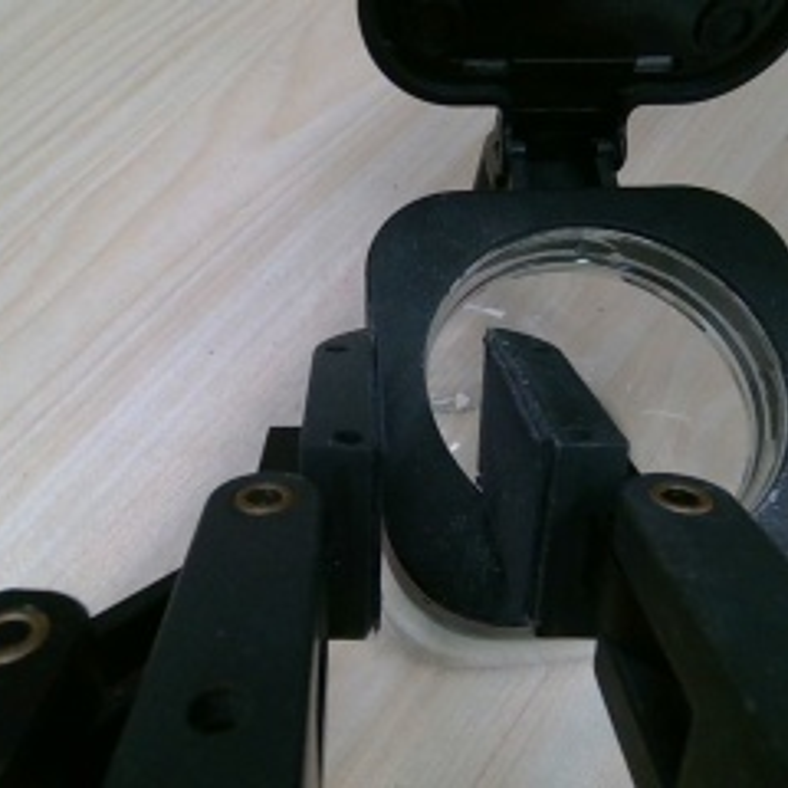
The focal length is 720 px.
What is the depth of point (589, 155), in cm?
13.1
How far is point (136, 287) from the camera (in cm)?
21.2
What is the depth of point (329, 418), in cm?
8.3
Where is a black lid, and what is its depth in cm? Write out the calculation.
Position in the image: (602, 57)
Edges: (372, 55), (779, 55)
Size in the image = 779 - 372 = 407 px
Physical size: about 7.2 cm
Depth = focal length * physical size / size in the image = 720 * 7.2 / 407 = 12.7 cm
